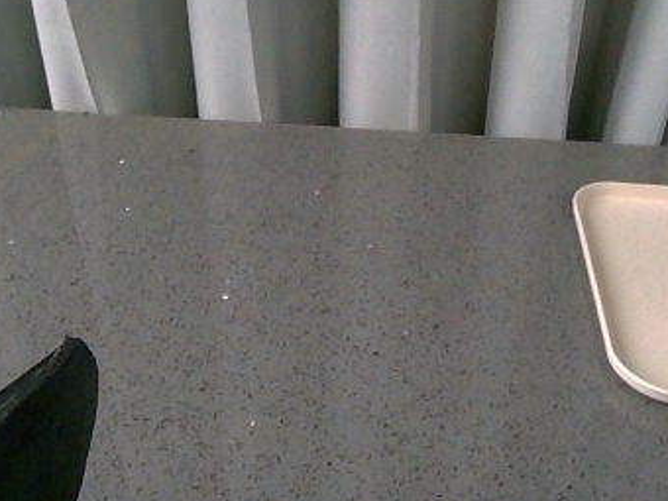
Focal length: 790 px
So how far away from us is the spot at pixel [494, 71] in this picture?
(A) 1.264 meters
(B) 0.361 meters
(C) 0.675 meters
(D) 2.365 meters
(C) 0.675 meters
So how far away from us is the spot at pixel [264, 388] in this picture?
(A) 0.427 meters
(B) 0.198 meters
(A) 0.427 meters
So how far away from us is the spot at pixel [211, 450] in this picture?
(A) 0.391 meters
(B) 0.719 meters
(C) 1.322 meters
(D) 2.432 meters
(A) 0.391 meters
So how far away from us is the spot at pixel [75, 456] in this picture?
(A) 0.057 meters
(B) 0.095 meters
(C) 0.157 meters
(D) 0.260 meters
(B) 0.095 meters
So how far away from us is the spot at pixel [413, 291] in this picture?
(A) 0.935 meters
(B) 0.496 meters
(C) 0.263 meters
(B) 0.496 meters
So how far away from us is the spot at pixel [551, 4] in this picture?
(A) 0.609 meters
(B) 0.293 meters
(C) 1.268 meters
(A) 0.609 meters
